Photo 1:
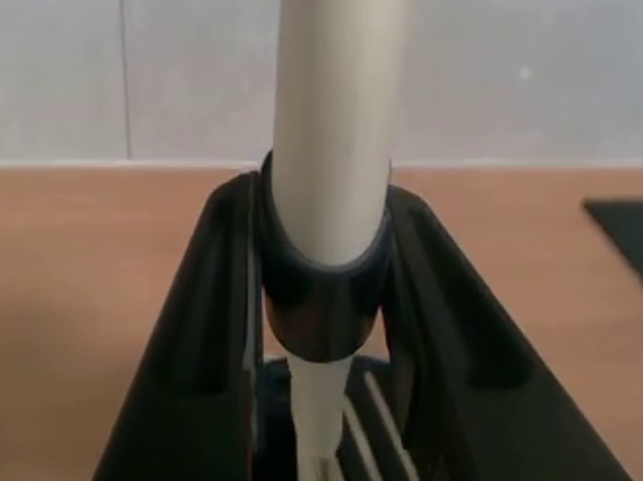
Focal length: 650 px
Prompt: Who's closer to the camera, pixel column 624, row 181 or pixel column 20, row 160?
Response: That's pixel column 20, row 160.

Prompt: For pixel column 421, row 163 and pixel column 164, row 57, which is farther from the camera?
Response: Pixel column 421, row 163 is more distant.

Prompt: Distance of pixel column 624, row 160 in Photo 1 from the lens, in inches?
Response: That's 33.4 in.

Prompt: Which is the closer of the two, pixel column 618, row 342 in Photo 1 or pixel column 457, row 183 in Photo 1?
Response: Closer: pixel column 618, row 342 in Photo 1

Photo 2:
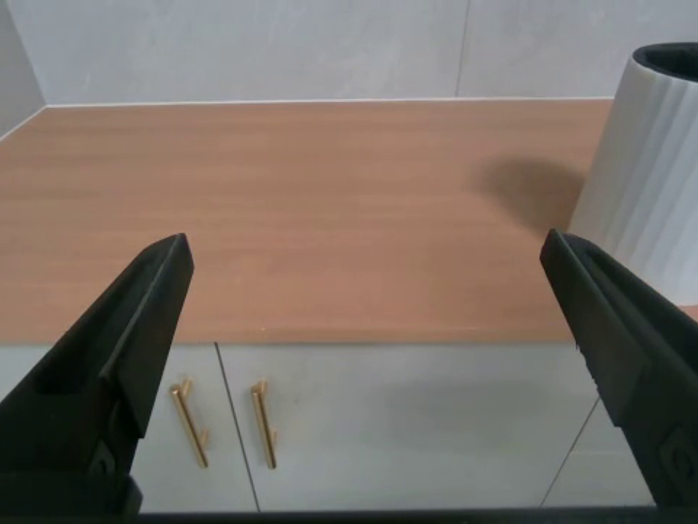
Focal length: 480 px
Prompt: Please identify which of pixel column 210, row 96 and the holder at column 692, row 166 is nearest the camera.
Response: Closer: the holder at column 692, row 166

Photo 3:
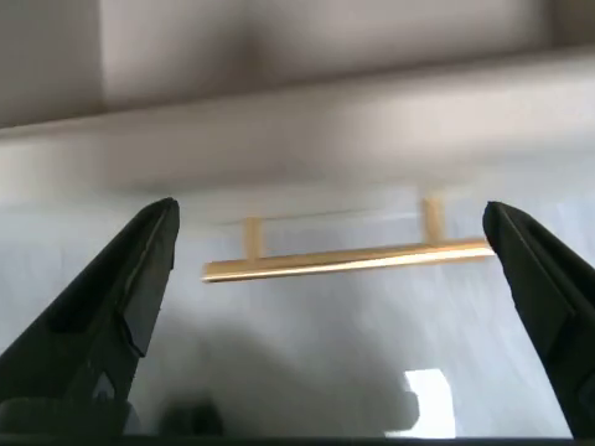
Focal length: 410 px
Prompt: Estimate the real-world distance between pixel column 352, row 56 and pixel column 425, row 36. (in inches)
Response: Straight line: 2.1 in.

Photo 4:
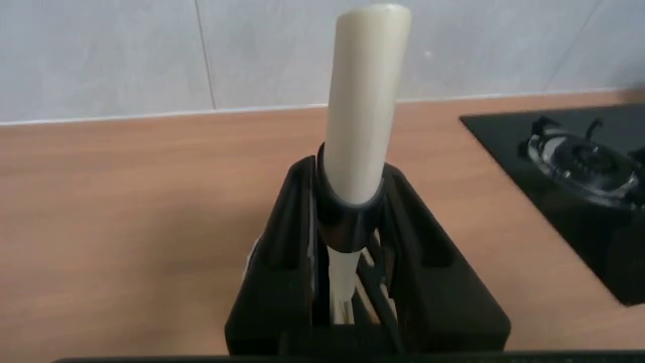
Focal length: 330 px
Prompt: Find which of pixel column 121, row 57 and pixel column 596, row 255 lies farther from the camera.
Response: My answer is pixel column 121, row 57.

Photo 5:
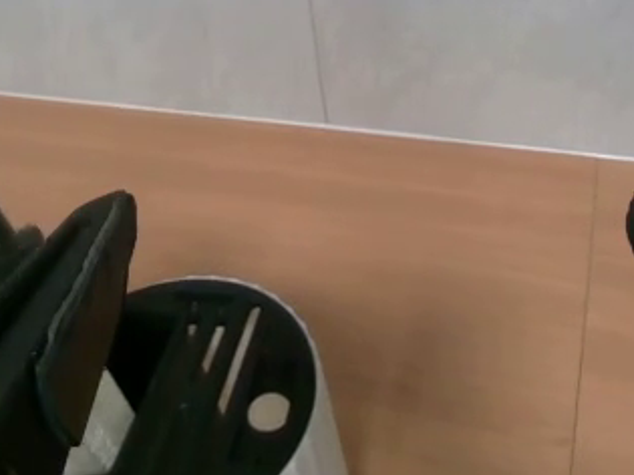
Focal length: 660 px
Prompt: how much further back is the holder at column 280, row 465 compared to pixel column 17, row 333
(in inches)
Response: Approximately 7.8 in.

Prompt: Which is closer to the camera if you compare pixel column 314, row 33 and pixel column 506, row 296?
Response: pixel column 506, row 296

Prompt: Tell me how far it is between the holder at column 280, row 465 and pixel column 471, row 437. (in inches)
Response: Straight line: 9.7 in.

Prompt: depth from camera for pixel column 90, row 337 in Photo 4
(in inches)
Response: Roughly 13.0 in from the viewpoint.

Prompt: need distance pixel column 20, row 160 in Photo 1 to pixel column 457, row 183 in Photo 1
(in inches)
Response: Looks like 19.2 in.

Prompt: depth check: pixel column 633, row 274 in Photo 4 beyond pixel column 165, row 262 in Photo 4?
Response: Yes

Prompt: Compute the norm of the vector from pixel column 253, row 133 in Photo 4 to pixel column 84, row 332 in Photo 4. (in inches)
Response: Best guess: 14.9 in.

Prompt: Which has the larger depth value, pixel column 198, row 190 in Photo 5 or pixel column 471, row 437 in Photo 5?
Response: That would be pixel column 198, row 190 in Photo 5.

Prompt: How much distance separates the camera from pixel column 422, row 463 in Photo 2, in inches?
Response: Around 24.0 in.

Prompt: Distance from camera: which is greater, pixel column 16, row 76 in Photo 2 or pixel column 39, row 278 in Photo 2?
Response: Pixel column 16, row 76 in Photo 2 is the farther one.

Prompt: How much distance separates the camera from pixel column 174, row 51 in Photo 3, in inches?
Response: It's about 11.9 in away.

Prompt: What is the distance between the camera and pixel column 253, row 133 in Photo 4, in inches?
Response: That's 23.4 in.

